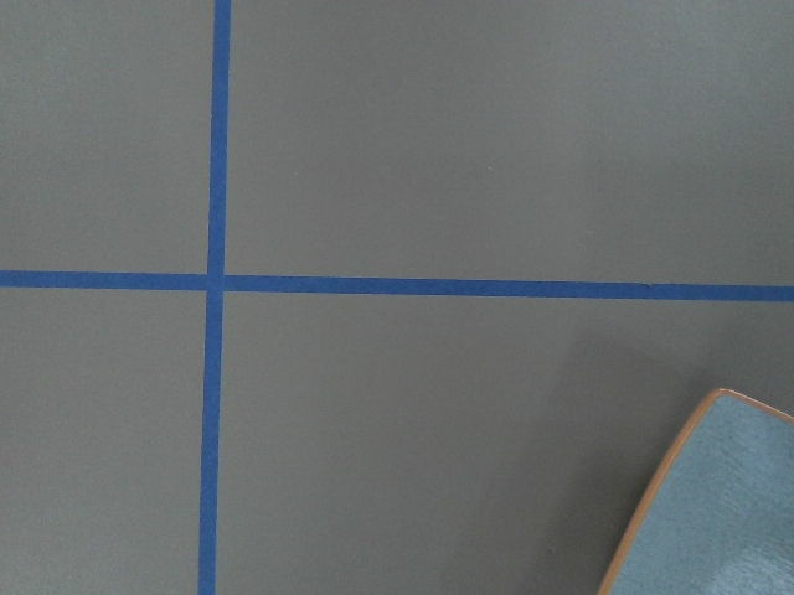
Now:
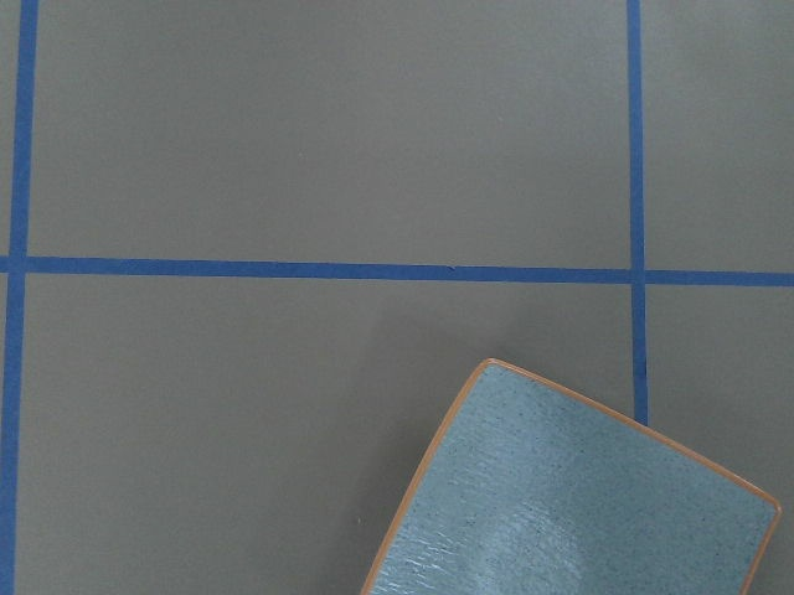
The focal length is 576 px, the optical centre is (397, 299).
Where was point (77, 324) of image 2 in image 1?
[272, 342]
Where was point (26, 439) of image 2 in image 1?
[224, 457]
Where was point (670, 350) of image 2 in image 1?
out of view
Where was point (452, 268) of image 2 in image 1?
[648, 286]
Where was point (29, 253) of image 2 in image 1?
[226, 271]
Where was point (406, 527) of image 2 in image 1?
[627, 565]
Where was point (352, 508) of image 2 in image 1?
[545, 536]
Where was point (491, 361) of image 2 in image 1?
[722, 391]
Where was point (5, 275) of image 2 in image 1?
[204, 294]
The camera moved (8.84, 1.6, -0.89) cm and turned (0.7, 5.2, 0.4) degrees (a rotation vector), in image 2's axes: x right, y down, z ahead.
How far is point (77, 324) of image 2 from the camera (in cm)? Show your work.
Match in image 1: (272, 342)
Lens distortion: small
Corrected for the turn = (272, 342) rotated by (-0.7, -5.2, -0.4) degrees = (216, 351)
Parallax in x = 216 - 77 = 139 px
Pixels from centre = 216 - 397 = -181 px
Depth = (focal length × move right - pixels from centre × move ahead) / parallax = (576 × 8.84 - (-181) × (-0.89)) / 139 = (5091.84 - 161.09) / 139 = 4930.75 / 139 = 35.5 cm
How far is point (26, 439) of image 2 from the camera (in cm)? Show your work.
Match in image 1: (224, 457)
Lens distortion: small
Corrected for the turn = (224, 457) rotated by (-0.7, -5.2, -0.4) degrees = (166, 471)
Parallax in x = 166 - 26 = 140 px
Pixels from centre = 166 - 397 = -231 px
Depth = (focal length × move right - pixels from centre × move ahead) / parallax = (576 × 8.84 - (-231) × (-0.89)) / 140 = (5091.84 - 205.59) / 140 = 4886.25 / 140 = 34.9 cm
